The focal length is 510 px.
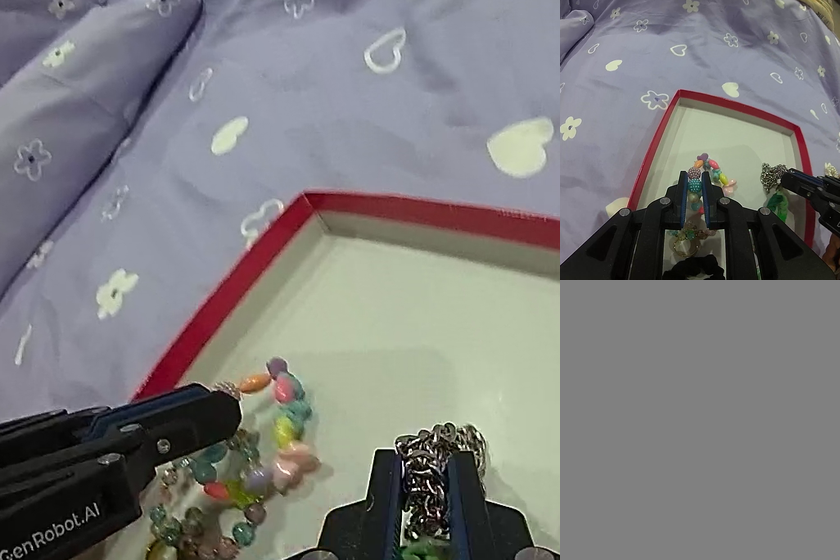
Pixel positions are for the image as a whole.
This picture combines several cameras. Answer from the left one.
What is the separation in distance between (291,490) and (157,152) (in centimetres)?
38.9

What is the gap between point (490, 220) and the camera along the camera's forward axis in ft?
0.584

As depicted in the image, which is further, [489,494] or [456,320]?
[456,320]

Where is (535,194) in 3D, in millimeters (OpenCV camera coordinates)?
(112, -41, 205)

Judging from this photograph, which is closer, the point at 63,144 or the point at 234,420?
the point at 234,420

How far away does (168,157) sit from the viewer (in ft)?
1.508

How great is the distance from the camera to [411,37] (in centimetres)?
30.7

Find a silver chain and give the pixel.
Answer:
(442, 445)

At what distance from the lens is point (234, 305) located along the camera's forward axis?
253 millimetres

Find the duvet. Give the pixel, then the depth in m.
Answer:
[97,43], 0.544 m

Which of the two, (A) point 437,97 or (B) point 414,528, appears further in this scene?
(A) point 437,97

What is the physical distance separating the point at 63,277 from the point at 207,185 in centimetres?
18.3

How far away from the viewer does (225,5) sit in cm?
52.4

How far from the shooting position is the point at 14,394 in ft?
1.250

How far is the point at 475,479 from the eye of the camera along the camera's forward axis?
0.095 m

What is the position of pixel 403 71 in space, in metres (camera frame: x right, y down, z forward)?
(0.073, -0.138, 0.304)

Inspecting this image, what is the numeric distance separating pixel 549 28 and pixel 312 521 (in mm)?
281

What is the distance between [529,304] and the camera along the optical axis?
16.8cm

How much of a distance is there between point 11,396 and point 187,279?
213 mm
